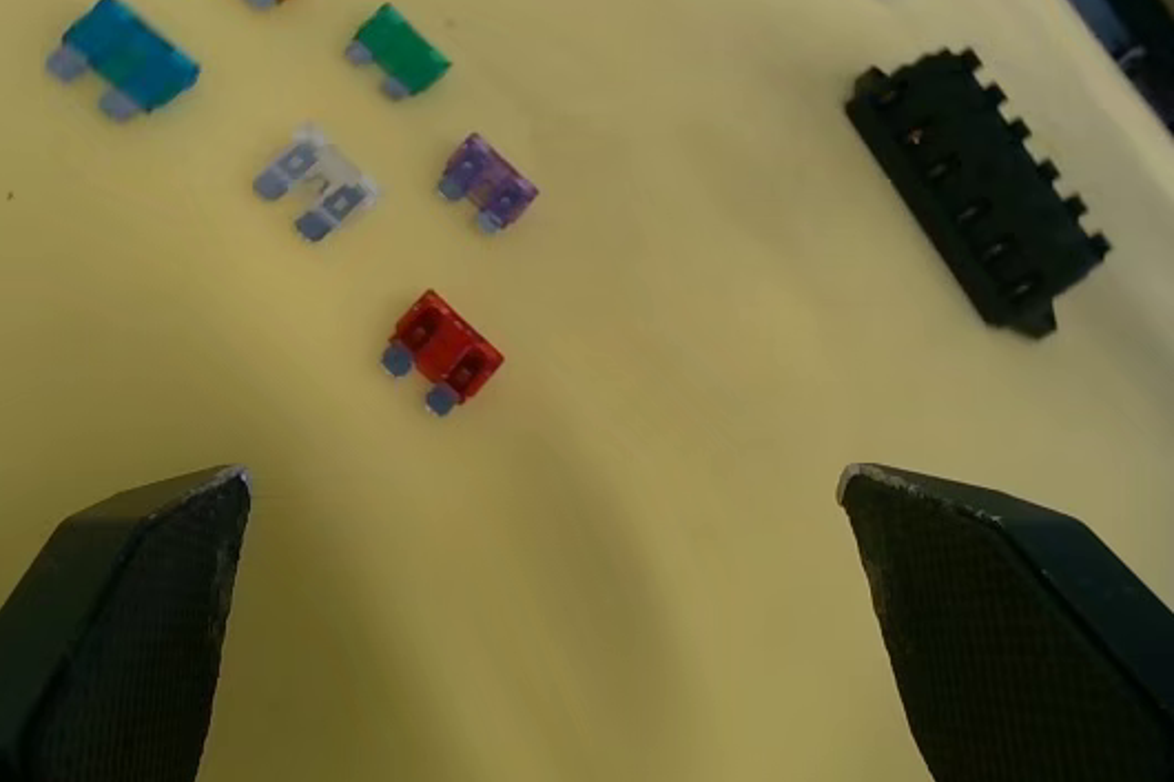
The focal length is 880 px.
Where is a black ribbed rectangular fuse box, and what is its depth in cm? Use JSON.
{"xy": [977, 187], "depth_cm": 27.6}
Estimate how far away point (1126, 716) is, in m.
0.059
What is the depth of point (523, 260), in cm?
17.7
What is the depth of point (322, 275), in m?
0.149
